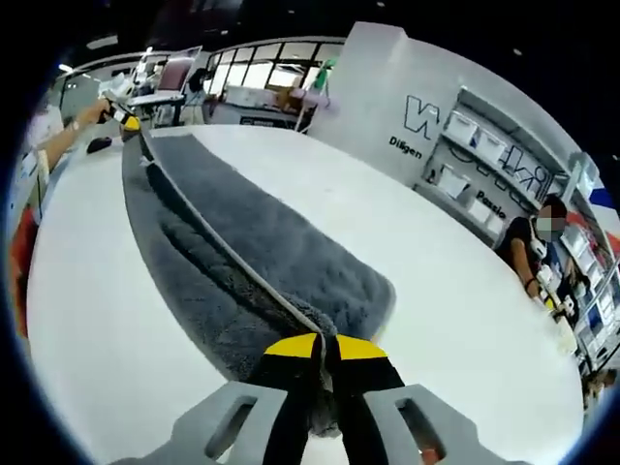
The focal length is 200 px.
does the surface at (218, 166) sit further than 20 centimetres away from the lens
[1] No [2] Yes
2
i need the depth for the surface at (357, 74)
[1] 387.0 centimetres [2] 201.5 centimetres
2
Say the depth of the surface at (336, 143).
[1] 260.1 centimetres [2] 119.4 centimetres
1
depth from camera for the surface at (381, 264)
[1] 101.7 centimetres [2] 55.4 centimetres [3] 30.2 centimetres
3
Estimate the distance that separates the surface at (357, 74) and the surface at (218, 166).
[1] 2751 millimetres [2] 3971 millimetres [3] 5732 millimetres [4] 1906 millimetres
1
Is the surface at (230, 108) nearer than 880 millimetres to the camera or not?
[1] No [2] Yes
1
